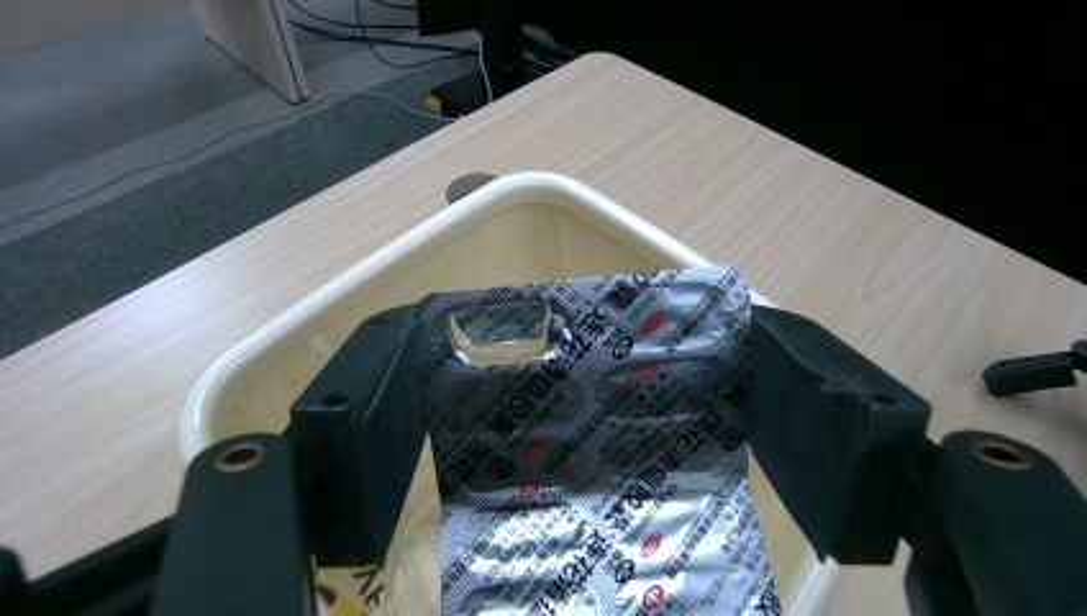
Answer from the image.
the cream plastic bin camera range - 22.1 centimetres
